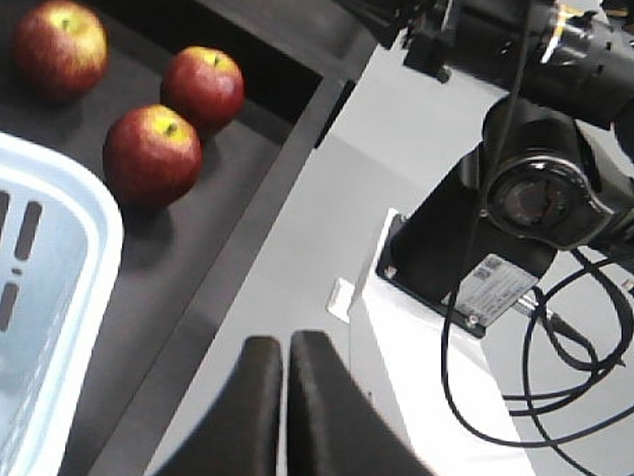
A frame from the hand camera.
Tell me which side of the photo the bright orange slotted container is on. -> The slotted container is pale blue rather than orange, and it is on the left side.
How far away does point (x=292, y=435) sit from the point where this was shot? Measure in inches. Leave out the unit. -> 4.0
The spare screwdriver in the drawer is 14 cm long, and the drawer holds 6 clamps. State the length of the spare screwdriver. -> The spare screwdriver is 14 cm long.
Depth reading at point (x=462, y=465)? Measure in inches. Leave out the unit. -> 17.5
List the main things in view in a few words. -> Red apples, pale blue slotted basket, black robot arm, black cable, gripper fingers
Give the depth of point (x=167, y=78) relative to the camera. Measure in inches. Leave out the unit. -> 23.9
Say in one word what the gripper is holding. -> Nothing
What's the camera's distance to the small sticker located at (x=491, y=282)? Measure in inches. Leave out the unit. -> 19.4
